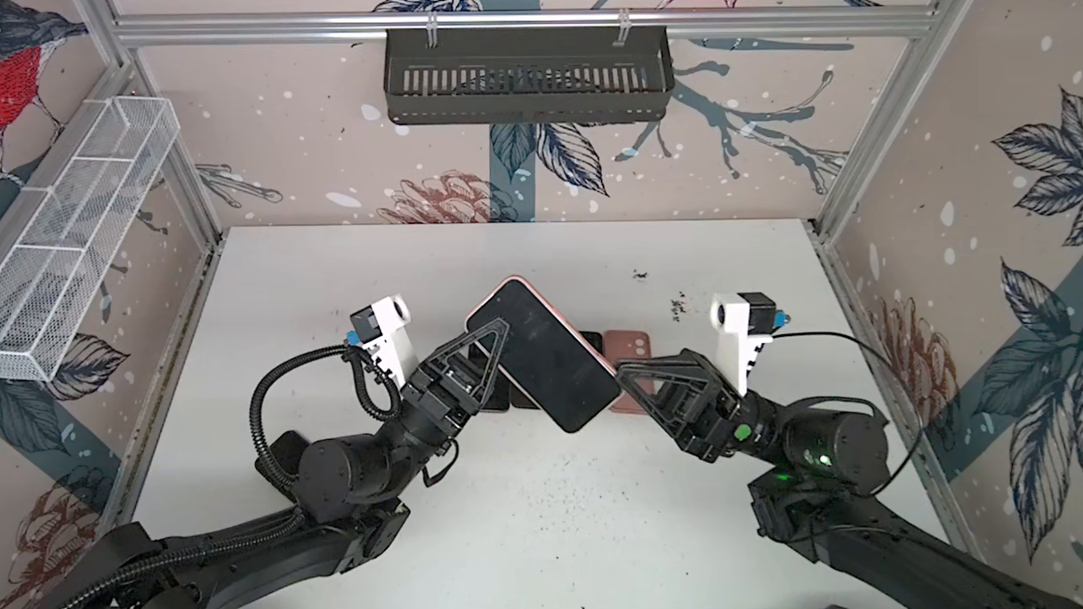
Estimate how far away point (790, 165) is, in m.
1.20
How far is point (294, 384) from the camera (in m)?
0.60
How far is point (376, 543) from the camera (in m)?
0.61
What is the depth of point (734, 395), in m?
0.57
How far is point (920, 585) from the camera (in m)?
0.51
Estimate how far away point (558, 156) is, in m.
1.19
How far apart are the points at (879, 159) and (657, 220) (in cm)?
39.0
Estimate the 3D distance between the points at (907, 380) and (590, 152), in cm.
64.9
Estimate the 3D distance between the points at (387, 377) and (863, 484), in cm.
42.1
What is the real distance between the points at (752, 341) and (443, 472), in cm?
30.8
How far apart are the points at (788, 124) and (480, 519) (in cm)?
83.8
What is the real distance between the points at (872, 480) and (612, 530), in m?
0.41
